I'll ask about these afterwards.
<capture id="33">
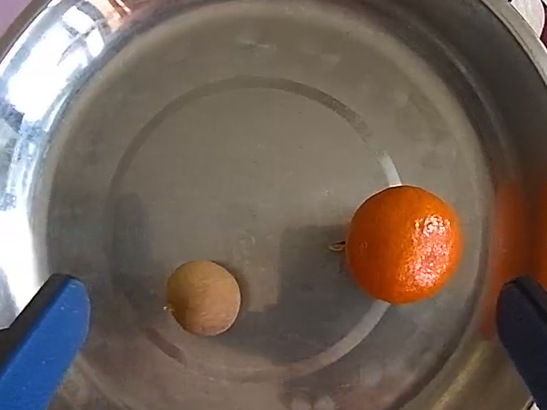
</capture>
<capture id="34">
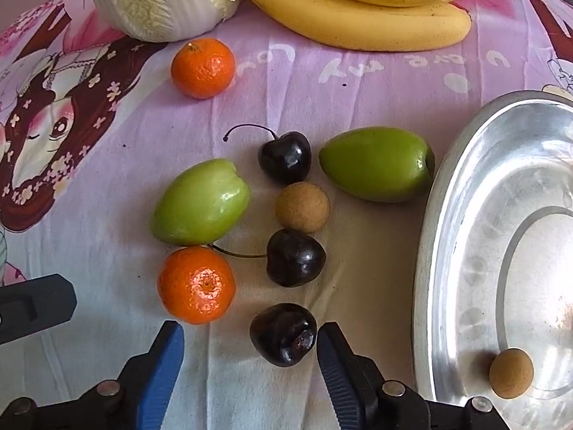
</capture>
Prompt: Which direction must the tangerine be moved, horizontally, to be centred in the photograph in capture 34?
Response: right

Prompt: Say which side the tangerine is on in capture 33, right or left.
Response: right

